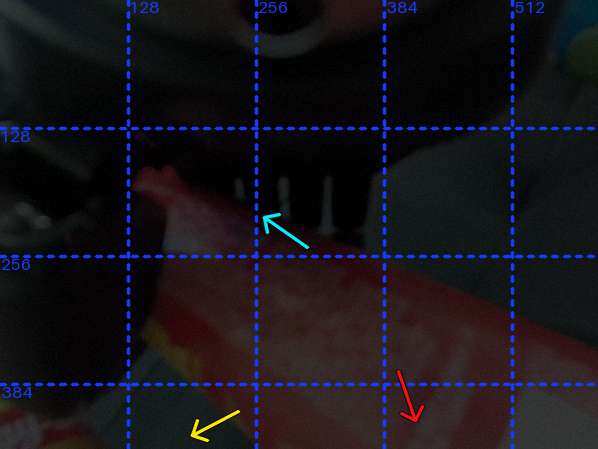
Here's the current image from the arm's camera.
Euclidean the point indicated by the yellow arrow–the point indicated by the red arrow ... 0.28 metres
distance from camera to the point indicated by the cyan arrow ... 0.10 metres
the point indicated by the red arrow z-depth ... 0.06 metres
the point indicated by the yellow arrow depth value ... 0.27 metres
